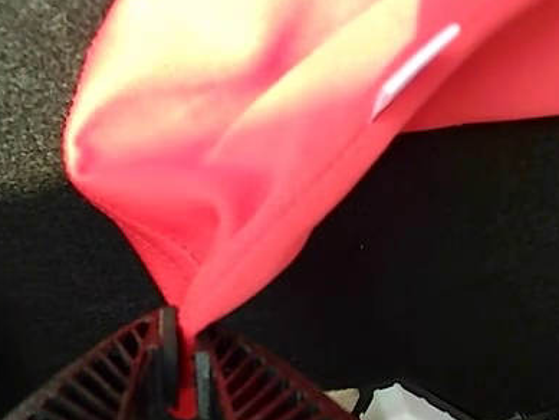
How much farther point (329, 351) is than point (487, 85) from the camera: 6.1 cm.
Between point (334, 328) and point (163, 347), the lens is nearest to point (163, 347).
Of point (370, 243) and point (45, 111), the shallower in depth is point (45, 111).
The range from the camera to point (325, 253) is 20.1 cm.
